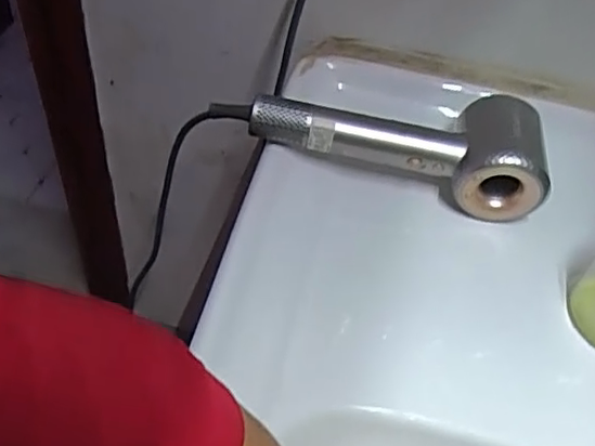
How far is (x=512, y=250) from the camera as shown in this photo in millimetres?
611

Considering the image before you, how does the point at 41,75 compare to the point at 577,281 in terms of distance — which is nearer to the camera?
the point at 577,281

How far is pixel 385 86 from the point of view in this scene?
649 mm

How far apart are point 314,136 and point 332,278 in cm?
16.2

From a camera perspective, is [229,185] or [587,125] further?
[229,185]

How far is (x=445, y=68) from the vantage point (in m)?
0.665

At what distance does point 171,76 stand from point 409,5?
277mm

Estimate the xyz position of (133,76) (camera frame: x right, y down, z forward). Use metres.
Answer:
(-0.194, -0.174, 0.792)

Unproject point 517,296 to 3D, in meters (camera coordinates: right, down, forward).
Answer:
(0.200, 0.067, 0.623)

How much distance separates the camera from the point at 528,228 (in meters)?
0.599

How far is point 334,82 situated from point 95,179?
46.5 cm

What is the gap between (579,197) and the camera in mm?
623

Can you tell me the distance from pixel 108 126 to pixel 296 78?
1.121ft

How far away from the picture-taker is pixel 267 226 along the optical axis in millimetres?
662

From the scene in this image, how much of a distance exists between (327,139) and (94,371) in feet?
1.247

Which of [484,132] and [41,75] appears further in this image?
[41,75]

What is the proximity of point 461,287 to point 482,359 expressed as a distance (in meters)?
0.074

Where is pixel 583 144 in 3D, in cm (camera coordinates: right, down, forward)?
(27.1, -7.5, 65.2)

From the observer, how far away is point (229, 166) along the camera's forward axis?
2.813 feet

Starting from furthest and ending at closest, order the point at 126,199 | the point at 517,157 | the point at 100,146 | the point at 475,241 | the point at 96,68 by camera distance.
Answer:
1. the point at 126,199
2. the point at 100,146
3. the point at 96,68
4. the point at 475,241
5. the point at 517,157

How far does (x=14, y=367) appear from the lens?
0.690ft

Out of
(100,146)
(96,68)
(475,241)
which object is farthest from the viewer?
(100,146)

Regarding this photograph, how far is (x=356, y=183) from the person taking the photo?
0.611 metres
